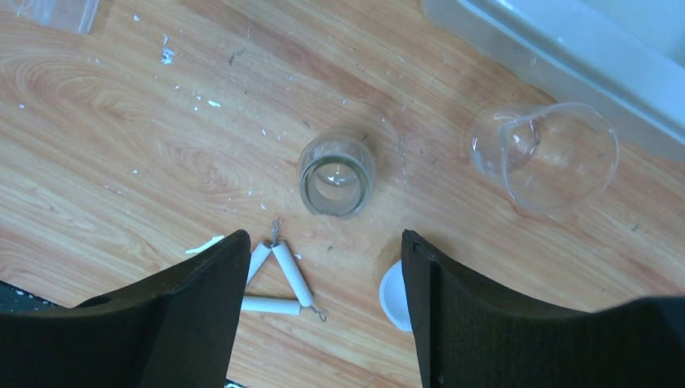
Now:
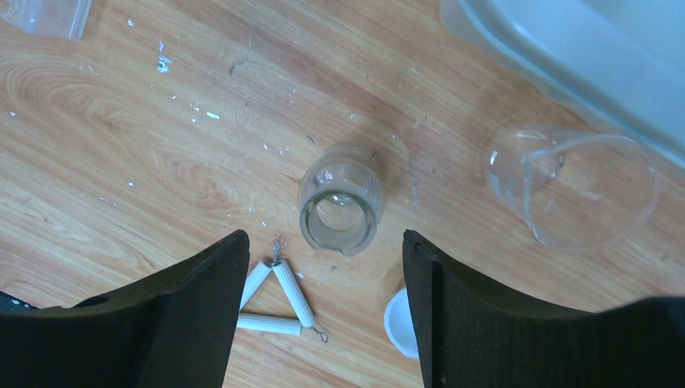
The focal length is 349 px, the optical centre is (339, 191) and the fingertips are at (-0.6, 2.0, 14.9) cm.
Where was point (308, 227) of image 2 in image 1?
[307, 193]
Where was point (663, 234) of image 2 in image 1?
[632, 205]
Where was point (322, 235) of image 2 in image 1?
[320, 202]
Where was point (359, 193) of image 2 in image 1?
[355, 161]
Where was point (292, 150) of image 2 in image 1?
[288, 135]
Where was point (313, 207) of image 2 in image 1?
[311, 174]
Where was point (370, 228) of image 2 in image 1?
[364, 194]
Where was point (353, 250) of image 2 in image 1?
[349, 215]
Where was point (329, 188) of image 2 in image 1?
[327, 156]
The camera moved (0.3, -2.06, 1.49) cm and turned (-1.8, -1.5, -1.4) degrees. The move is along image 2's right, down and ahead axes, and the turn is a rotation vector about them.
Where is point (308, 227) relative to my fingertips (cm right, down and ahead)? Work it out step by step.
Match in image 1: (307, 193)
Lens distortion: small
Corrected for the turn = (307, 193) rotated by (1.8, 1.5, 1.4) degrees = (316, 181)
Shift in y = 181 - 227 = -46 px
Pixels from centre = 181 - 191 = -10 px
Depth = (focal length * move down - pixels from centre * move ahead) / shift = (349 * (-2.06) - (-10) * 1.49) / (-46) = (-718.94 - (-14.9)) / (-46) = -704.04 / (-46) = 15.3 cm
Right of the camera = (x - centre x) * depth / focal length = (308 - 339) * 15.3 / 349 = -1.4 cm
Down from the camera = (y - centre y) * depth / focal length = (227 - 191) * 15.3 / 349 = 1.6 cm
From the fingertips = (right, down, depth) - fingertips = (-1.4, 1.6, 15.3) - (-0.6, 2.0, 14.9) = (-0.8, -0.4, 0.4) cm
Is that point where the fingertips would close? maybe
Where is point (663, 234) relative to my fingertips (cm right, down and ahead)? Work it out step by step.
Match in image 1: (632, 205)
Lens distortion: small
Corrected for the turn = (632, 205) rotated by (1.8, 1.5, 1.4) degrees = (647, 202)
Shift in y = 202 - 234 = -32 px
Pixels from centre = 202 - 191 = 11 px
Depth = (focal length * move down - pixels from centre * move ahead) / shift = (349 * (-2.06) - 11 * 1.49) / (-32) = (-718.94 - 16.39) / (-32) = -735.33 / (-32) = 23.0 cm
Right of the camera: about 21.7 cm
Down from the camera: about 2.9 cm
From the fingertips = (right, down, depth) - fingertips = (21.7, 2.9, 23.0) - (-0.6, 2.0, 14.9) = (22.3, 0.9, 8.1) cm
Is that point where the fingertips would close? no
